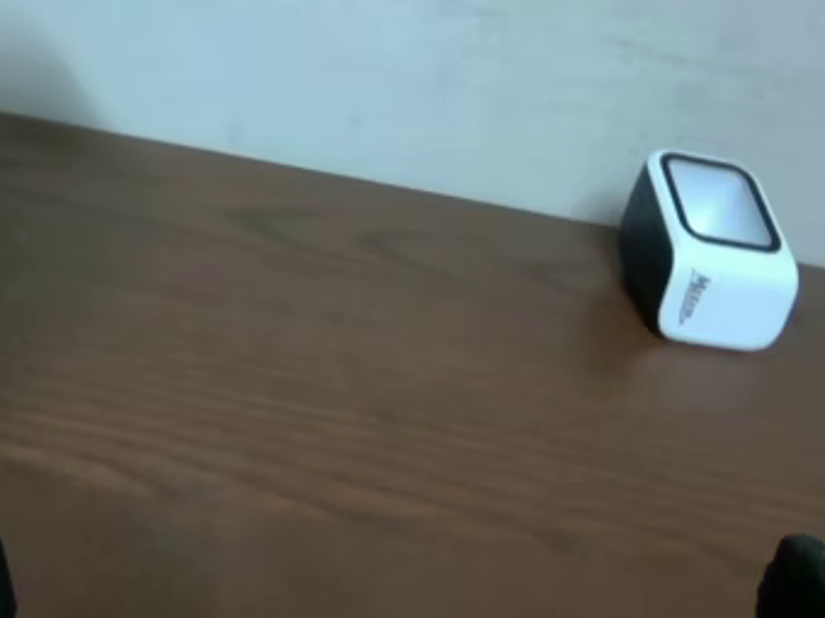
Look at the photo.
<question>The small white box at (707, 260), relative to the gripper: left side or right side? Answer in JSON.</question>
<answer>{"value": "right"}</answer>
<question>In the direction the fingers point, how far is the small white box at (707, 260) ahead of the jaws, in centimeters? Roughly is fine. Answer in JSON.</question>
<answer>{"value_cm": 37}</answer>
